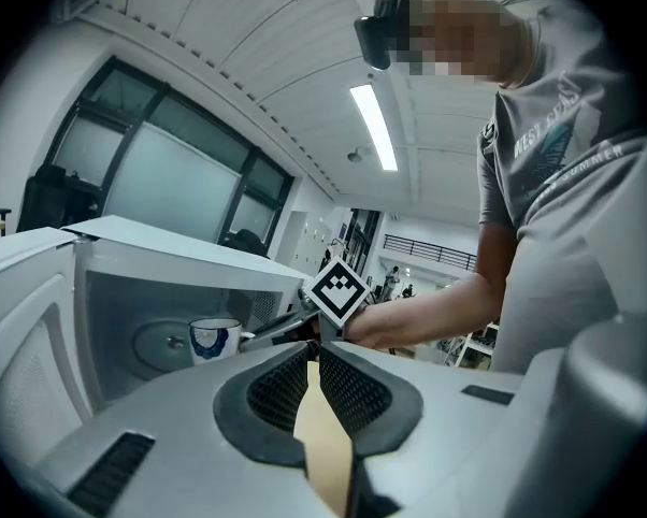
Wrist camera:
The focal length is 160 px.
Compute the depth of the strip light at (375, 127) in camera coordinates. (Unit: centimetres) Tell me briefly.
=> The distance from the camera to the strip light at (375, 127) is 136.4 centimetres.
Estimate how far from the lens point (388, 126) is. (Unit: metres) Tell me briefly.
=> Point (388, 126) lies at roughly 1.643 metres from the camera.
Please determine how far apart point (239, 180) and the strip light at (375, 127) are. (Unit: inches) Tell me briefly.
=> The straight-line distance between point (239, 180) and the strip light at (375, 127) is 85.3 inches.
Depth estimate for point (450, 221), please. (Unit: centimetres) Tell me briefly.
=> Relative to the camera, point (450, 221) sits at a depth of 270.2 centimetres.
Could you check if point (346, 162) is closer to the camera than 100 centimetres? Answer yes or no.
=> No.
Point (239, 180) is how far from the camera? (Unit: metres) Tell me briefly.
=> From the lens, point (239, 180) is about 2.371 metres away.
